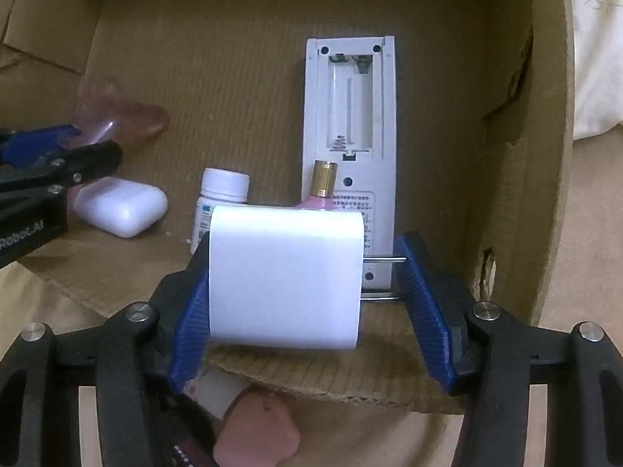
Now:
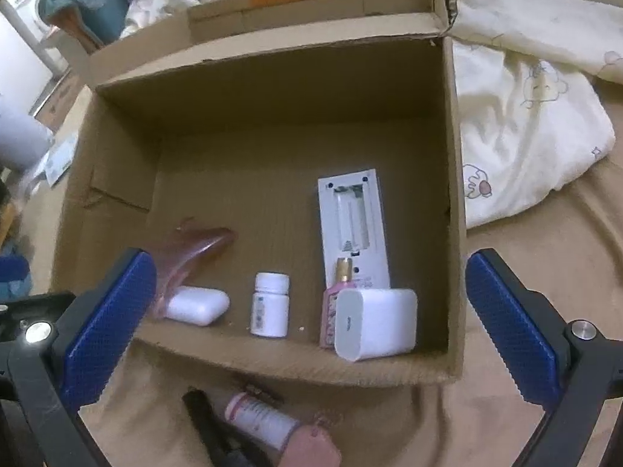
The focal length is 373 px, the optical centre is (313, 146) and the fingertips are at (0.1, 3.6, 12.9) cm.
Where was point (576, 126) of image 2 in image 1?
out of view
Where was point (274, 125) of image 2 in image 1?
out of view
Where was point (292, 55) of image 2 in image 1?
out of view
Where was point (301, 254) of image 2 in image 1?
[271, 148]
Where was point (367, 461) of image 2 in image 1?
[334, 444]
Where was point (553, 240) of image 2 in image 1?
[604, 184]
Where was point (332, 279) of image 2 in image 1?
[306, 190]
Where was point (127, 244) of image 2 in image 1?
[48, 119]
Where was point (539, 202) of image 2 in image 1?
[602, 132]
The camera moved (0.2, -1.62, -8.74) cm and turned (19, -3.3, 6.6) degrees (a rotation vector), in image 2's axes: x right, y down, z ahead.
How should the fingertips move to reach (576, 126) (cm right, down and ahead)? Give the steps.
Same point in image 1: out of view, so can't triangulate
Estimated depth ≈ 23.9 cm
Right of the camera ≈ 20.6 cm
Down from the camera ≈ -1.6 cm
Offset = (right, down, depth) − fingertips = (20.6, -1.6, 23.9) − (0.1, 3.6, 12.9) = (20.5, -5.2, 11.0) cm
Would the fingertips close on that exact spot? no
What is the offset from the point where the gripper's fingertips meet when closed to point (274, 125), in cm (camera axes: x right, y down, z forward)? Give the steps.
Same point in image 1: out of view, so can't triangulate
Estimated depth ≈ 32.6 cm
Right of the camera = (x − centre x) × depth ÷ focal length = (274 − 313) × 32.6 ÷ 373 = -3.4 cm
Down from the camera = (y − centre y) × depth ÷ focal length = (125 − 146) × 32.6 ÷ 373 = -1.8 cm
Offset = (right, down, depth) − fingertips = (-3.4, -1.8, 32.6) − (0.1, 3.6, 12.9) = (-3.5, -5.4, 19.7) cm
Would the fingertips close on that exact spot? no
